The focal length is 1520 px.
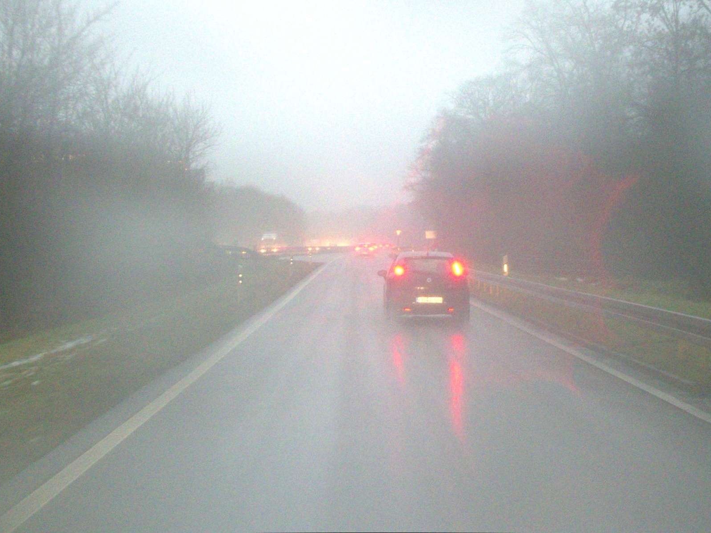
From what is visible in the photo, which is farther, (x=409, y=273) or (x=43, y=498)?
(x=409, y=273)

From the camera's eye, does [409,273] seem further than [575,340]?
Yes

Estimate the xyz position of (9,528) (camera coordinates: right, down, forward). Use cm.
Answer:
(-184, 139, 813)

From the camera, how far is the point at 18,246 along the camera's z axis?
32.9 metres

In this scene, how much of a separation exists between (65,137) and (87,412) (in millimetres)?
26115

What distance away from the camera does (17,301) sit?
106 feet

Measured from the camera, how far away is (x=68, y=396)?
50.5 ft

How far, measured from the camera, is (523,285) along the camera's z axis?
40418mm

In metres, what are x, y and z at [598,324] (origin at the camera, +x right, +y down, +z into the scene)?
(4.35, 1.04, 27.15)

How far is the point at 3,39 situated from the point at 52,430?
85.1 feet

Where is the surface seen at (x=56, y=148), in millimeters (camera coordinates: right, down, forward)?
(-8412, -3309, 42985)

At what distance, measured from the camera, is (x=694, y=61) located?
64009mm

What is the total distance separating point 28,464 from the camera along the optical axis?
426 inches

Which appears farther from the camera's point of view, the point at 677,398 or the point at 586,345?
the point at 586,345

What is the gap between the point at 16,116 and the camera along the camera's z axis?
37.3m

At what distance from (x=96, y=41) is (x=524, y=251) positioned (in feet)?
40.7

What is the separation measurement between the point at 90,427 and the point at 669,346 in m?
10.7

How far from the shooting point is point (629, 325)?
2641 centimetres

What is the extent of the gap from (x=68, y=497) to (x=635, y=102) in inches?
2326

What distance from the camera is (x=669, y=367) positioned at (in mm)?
18923

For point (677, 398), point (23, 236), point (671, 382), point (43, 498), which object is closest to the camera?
point (43, 498)

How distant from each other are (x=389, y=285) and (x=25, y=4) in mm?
12931

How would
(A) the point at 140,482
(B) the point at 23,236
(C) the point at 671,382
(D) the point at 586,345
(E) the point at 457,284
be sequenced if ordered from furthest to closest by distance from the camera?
(B) the point at 23,236, (E) the point at 457,284, (D) the point at 586,345, (C) the point at 671,382, (A) the point at 140,482
